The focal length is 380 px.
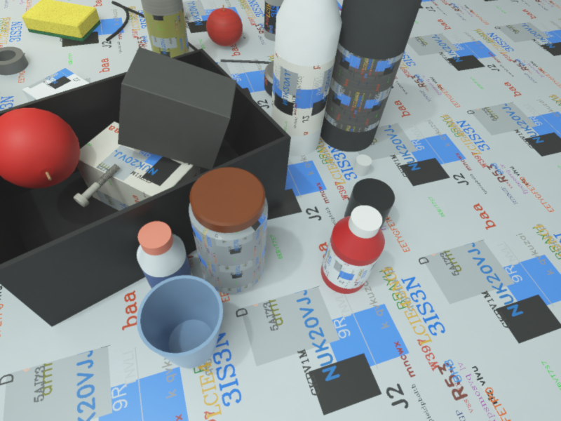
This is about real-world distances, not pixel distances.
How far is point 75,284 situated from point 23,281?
0.051 meters

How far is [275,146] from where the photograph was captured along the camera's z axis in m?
0.416

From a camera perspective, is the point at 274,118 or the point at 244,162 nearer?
the point at 244,162

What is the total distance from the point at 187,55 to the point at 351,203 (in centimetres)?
28.6

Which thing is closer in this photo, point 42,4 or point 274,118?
point 274,118

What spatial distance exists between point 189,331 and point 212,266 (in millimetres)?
78

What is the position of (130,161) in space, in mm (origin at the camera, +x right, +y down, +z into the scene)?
(-171, -56, 438)

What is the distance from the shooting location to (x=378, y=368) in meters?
0.398

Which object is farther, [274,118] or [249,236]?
[274,118]

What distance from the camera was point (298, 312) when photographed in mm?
428

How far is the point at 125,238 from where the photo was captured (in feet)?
1.225

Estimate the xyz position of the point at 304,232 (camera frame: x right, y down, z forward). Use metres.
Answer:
(0.031, 0.028, 0.491)

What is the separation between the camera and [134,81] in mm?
361

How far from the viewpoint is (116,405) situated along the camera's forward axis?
0.362 m

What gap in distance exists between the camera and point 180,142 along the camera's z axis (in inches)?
16.19

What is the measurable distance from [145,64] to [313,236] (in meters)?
0.273

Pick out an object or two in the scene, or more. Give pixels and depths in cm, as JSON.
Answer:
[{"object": "sponge", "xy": [62, 19], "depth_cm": 69.3}, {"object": "bottle", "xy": [161, 253], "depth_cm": 35.9}, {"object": "block", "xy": [174, 109], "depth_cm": 37.6}, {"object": "cap", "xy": [362, 165], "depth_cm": 53.8}]

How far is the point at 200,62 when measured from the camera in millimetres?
520
